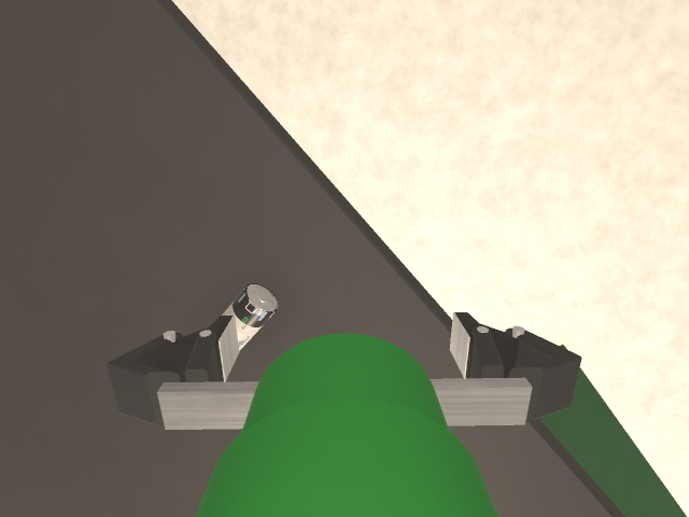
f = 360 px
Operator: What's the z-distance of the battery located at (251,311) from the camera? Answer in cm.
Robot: 29 cm
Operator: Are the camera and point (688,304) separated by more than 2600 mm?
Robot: no
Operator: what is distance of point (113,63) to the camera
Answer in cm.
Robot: 29 cm
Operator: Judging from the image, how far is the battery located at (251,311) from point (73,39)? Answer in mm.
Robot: 269 mm
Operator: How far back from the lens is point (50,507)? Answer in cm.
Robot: 49 cm
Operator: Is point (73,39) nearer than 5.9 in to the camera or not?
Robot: no
